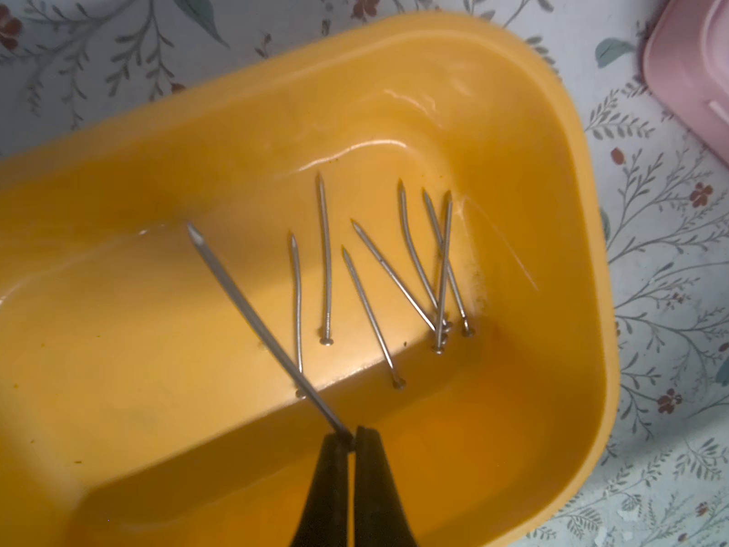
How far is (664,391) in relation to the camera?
21.2cm

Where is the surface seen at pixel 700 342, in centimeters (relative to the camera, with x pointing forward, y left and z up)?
(21.0, -21.5, -4.2)

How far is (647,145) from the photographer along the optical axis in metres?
0.173

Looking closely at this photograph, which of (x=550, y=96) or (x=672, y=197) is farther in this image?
(x=672, y=197)

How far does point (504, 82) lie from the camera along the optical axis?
8.9 cm

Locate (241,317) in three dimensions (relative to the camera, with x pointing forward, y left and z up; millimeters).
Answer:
(139, 57, -19)

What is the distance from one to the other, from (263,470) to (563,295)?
0.153 metres

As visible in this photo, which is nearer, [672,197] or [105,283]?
[105,283]

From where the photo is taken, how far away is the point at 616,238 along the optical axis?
7.10 inches

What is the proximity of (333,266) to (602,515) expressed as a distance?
0.253 metres

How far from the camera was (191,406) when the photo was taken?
141 mm

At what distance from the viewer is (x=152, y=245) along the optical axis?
125 mm

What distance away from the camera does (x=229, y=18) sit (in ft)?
0.390

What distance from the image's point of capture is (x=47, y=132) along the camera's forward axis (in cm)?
11.2

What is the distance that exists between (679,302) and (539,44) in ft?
0.553

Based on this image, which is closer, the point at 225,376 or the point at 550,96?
the point at 550,96

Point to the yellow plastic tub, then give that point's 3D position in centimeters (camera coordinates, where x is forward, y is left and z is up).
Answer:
[526,117], at (9.4, -4.7, 4.3)

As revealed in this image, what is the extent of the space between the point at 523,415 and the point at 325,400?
0.091m
